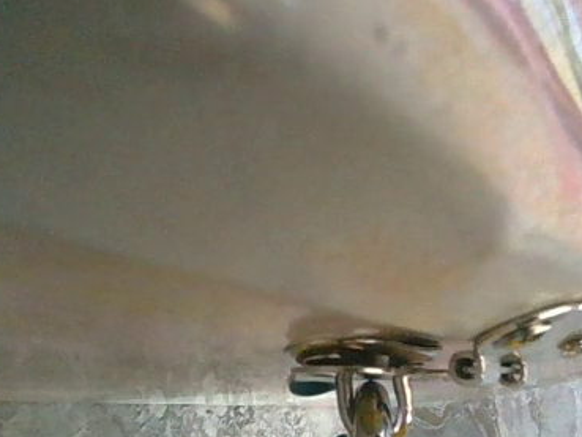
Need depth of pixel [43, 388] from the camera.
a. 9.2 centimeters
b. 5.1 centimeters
a. 9.2 centimeters

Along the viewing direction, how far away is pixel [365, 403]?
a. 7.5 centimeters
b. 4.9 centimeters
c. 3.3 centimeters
a. 7.5 centimeters

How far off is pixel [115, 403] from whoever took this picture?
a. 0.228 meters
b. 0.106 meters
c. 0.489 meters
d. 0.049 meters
b. 0.106 meters

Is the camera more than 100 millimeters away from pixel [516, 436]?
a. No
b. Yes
b. Yes

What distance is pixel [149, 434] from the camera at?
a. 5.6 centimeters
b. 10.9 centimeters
b. 10.9 centimeters

